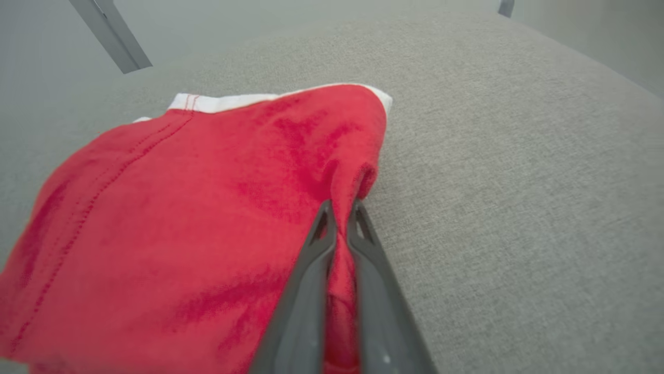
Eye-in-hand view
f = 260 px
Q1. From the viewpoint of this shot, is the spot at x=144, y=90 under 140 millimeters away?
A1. no

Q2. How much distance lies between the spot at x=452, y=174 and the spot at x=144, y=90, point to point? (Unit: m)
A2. It comes to 0.304 meters.

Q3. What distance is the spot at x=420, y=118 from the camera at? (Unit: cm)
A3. 19.0 centimeters or so.

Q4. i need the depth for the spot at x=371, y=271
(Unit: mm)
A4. Close to 70 millimeters.

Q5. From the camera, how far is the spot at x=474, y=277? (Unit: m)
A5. Around 0.124 meters.

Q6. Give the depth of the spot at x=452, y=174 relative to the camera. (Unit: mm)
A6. 158 millimeters or so.

